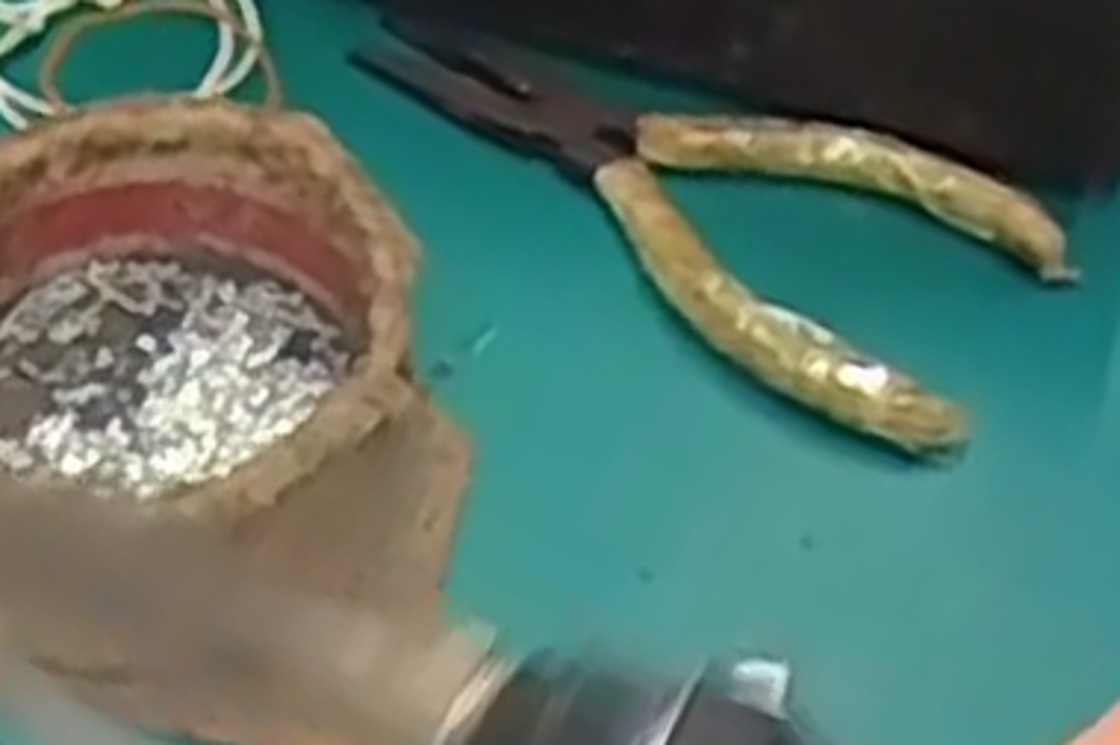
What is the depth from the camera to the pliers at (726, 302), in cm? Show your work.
Edge pixels: (353, 55), (1071, 279)
Actual size across the view: about 13.3 cm
Size in the image = sqrt((1071 - 353)^2 + (279 - 55)^2) = 752 px
Focal length: about 2170 px
Distance = focal length * actual size / size in the image = 2170 * 13.3 / 752 = 38.4 cm
